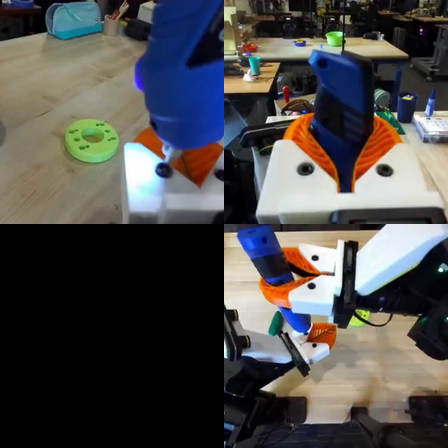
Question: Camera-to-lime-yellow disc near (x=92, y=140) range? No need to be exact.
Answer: About 376 millimeters.

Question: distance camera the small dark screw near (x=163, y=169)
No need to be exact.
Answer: About 96 millimeters.

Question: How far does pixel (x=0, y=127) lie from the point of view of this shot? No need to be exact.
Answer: About 367 millimeters.

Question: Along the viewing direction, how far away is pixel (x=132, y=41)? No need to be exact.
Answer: About 819 millimeters.

